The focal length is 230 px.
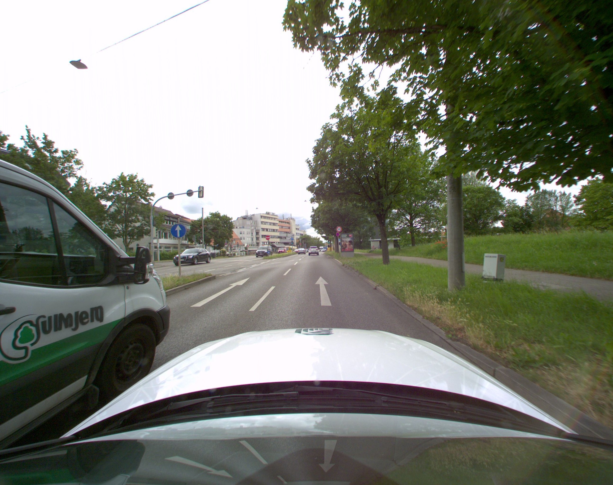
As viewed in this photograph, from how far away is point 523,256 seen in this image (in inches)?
394

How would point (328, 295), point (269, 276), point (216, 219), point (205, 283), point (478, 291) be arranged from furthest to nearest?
point (216, 219)
point (269, 276)
point (205, 283)
point (328, 295)
point (478, 291)

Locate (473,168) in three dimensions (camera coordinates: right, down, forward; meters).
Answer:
(2.23, -0.99, 3.14)

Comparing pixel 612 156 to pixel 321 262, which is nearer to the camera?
pixel 612 156

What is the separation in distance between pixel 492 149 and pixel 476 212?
46.5 m

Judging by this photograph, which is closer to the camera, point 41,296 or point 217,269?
point 41,296

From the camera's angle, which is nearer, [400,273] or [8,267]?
[8,267]

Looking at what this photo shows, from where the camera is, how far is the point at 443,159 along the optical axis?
341cm

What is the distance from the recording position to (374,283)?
25.6ft

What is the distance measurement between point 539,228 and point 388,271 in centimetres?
5567

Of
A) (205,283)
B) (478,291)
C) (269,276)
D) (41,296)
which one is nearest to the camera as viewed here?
(41,296)

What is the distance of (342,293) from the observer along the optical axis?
23.1ft

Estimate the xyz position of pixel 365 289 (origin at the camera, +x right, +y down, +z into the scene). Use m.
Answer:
(1.75, 1.55, 7.39)

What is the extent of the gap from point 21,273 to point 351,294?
20.4 feet

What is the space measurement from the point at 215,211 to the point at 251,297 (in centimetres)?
5855

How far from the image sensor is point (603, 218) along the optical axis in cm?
3154

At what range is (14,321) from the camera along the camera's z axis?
1.47 meters

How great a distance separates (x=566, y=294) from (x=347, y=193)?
958cm

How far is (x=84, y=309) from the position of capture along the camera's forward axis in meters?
1.94

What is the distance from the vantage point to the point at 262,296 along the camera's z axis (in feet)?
21.7

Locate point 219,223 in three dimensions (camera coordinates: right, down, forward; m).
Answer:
(-21.67, -4.08, 54.42)

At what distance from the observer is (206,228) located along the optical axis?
51.5m

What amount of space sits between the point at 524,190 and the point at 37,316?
647 centimetres
